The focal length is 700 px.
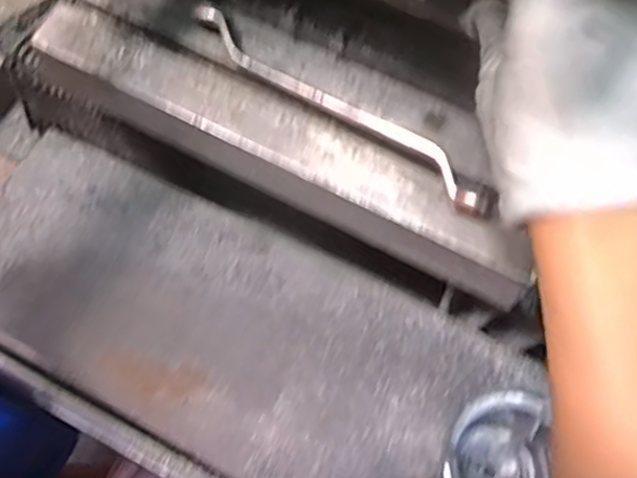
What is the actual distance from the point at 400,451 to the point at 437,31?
11.40 inches

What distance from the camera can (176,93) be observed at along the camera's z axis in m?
0.43

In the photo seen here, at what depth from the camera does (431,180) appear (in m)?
0.41

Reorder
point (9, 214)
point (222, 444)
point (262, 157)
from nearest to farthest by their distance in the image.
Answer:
point (262, 157) < point (222, 444) < point (9, 214)

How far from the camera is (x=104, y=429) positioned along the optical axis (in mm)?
559

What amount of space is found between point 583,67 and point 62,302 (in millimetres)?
414

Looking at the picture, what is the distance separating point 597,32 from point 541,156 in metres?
0.05

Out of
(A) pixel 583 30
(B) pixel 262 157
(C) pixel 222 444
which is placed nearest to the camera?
(A) pixel 583 30

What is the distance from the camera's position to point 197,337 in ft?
1.74

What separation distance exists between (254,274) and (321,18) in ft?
0.70

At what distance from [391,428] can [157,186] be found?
268 millimetres

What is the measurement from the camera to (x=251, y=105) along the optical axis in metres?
0.43

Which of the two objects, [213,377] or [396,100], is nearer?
[396,100]

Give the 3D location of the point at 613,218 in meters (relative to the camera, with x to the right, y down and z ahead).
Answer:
(0.111, -0.008, 0.267)

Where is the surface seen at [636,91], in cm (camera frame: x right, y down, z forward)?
(12.1, -5.6, 26.9)

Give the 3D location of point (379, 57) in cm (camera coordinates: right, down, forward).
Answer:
(3.7, -11.2, 43.1)

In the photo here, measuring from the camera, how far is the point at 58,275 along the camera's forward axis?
1.786 ft

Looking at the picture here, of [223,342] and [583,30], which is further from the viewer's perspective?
[223,342]

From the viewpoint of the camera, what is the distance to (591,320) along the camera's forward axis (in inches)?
10.77

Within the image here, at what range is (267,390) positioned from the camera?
1.698 feet

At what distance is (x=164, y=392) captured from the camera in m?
0.51

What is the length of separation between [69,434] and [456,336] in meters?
0.41

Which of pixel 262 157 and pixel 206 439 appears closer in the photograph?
pixel 262 157
